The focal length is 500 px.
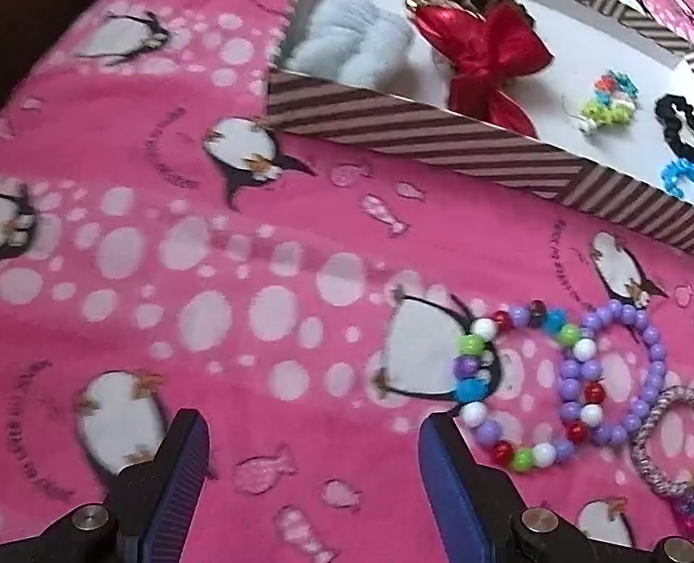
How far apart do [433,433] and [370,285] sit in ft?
0.30

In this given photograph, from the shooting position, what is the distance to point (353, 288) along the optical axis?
0.19 metres

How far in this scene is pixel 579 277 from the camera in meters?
0.22

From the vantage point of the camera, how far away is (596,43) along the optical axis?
33.4cm

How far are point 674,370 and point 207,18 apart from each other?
310 millimetres

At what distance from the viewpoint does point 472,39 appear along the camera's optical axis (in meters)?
0.24

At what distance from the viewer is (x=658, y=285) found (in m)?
0.23

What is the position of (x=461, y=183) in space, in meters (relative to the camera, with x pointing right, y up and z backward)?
(0.054, 0.047, -0.230)

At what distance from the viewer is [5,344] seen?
0.493 feet

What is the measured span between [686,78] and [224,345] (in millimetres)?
433

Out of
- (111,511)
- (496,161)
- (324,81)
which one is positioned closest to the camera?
(111,511)

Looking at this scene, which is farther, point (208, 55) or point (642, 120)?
point (642, 120)

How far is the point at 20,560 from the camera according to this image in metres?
0.06

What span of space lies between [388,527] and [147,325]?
0.11 meters

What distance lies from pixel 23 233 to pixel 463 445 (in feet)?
0.59

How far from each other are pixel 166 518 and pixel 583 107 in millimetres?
290

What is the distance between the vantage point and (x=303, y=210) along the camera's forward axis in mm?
205

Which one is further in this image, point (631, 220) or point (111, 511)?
point (631, 220)

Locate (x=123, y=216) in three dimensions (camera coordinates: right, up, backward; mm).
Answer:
(-88, 27, -185)

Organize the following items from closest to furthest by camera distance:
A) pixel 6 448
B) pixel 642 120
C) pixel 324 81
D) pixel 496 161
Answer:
pixel 6 448
pixel 324 81
pixel 496 161
pixel 642 120

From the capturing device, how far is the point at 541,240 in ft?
0.74

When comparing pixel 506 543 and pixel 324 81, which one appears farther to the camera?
pixel 324 81

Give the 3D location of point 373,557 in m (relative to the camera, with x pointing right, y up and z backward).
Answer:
(0.010, -0.091, -0.148)
